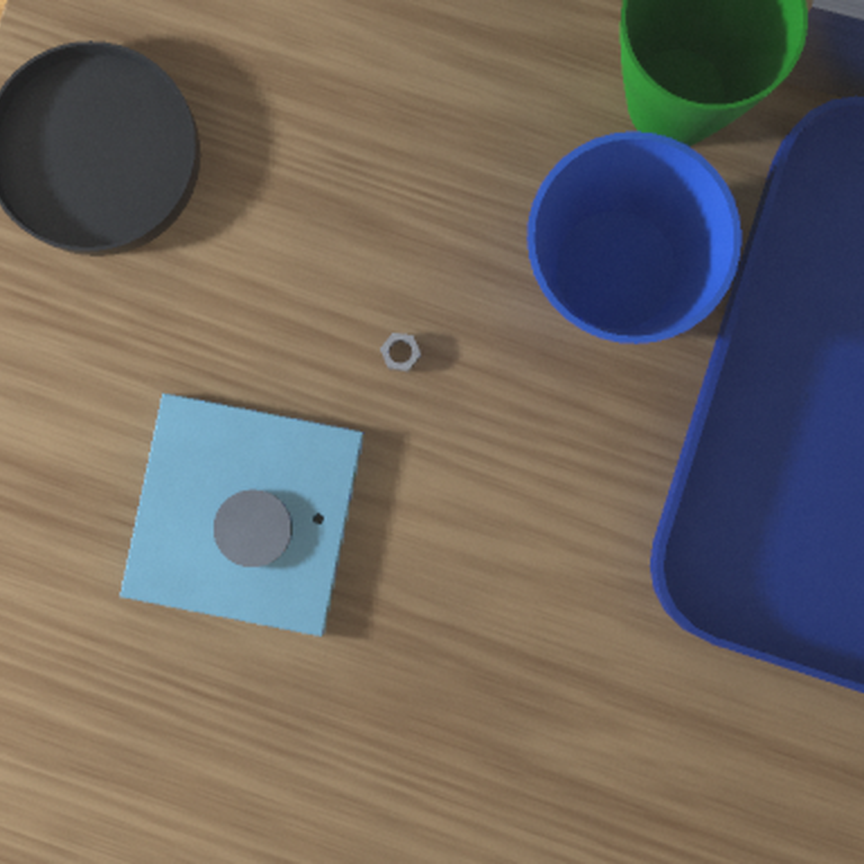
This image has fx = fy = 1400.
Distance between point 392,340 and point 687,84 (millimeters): 178
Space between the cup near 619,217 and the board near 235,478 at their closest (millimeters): 104
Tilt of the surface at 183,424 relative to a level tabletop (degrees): 0
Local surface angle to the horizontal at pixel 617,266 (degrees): 0
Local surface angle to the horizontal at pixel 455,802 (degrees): 0
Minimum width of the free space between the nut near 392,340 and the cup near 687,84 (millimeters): 138
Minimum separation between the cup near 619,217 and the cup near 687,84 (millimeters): 8
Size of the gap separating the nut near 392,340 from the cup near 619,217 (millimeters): 65
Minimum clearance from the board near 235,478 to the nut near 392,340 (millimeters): 31
